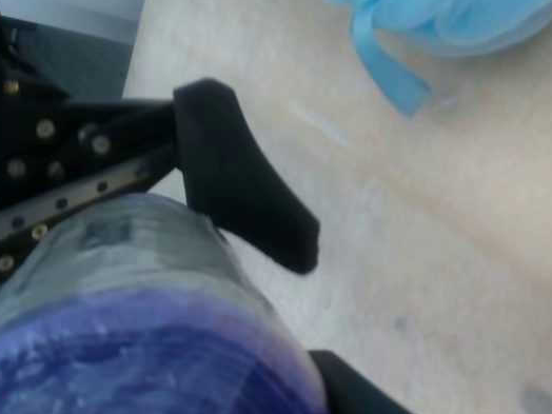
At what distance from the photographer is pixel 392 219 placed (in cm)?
43.2

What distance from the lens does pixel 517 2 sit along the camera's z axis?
28.3 centimetres

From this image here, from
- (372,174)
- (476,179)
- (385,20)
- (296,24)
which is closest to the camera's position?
(385,20)

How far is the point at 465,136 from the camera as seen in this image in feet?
1.25

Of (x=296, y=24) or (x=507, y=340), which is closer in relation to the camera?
(x=507, y=340)

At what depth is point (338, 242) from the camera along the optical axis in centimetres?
48.4

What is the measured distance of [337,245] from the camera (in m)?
0.48

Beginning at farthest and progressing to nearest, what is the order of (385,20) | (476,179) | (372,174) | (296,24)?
(296,24), (372,174), (476,179), (385,20)

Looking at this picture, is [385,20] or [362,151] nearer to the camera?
[385,20]

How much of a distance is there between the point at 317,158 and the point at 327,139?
1.9 centimetres

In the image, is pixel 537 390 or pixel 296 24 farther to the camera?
pixel 296 24

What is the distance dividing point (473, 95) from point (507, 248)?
94 mm

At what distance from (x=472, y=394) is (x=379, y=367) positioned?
0.08 meters

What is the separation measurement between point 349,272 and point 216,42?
366 mm

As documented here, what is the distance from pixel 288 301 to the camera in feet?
1.77

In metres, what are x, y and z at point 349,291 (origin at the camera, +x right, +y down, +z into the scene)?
(0.053, 0.061, 0.467)

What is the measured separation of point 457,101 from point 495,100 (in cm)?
3.0

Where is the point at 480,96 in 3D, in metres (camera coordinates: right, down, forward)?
(0.118, -0.063, 0.372)

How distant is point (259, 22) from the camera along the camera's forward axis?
2.071 feet

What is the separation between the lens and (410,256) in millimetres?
412

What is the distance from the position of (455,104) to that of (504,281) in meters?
0.11

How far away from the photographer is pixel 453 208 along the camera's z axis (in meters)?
0.38

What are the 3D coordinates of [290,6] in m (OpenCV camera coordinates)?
(0.013, -0.177, 0.582)
